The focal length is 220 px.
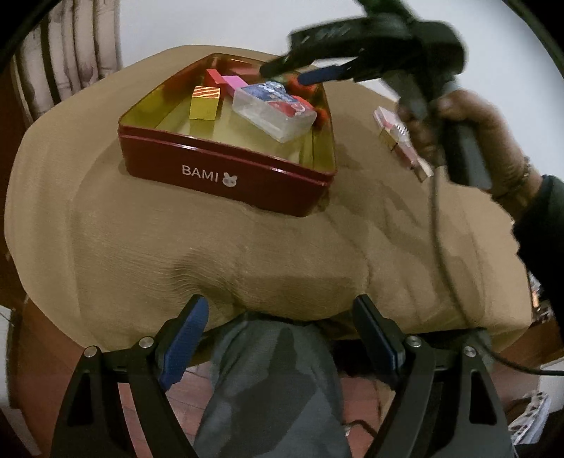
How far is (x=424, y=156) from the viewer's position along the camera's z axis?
6.25 inches

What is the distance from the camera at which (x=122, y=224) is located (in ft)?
0.478

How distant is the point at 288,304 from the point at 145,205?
0.480 feet

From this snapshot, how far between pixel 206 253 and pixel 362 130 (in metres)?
0.327

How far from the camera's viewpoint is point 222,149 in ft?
0.459

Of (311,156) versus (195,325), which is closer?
(195,325)

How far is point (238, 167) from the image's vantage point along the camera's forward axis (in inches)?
5.97

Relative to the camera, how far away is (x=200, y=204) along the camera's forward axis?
17.3 cm

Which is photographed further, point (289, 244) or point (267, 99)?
point (267, 99)

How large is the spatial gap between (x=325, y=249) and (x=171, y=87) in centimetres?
24.8

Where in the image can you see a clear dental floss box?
(273, 112)

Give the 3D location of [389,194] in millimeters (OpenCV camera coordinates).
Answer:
(143, -58, 254)

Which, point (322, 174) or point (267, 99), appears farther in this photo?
point (267, 99)

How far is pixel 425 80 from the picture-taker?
0.353 feet

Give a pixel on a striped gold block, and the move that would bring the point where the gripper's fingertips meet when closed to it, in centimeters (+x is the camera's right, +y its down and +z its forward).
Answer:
[205,102], offset (-8.8, -19.5, 7.7)

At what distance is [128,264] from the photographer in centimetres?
13.9

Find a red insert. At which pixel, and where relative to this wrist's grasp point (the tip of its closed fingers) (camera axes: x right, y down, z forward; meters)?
[387,121], offset (0.204, -0.257, 0.200)

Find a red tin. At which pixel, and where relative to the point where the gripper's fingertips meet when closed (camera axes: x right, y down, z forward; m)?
(225, 175), offset (-0.042, -0.084, 0.030)

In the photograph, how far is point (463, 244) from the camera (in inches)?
10.48

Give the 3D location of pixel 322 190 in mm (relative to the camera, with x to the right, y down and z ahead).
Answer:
(34, -38, 167)

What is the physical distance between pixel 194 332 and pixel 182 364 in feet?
0.059
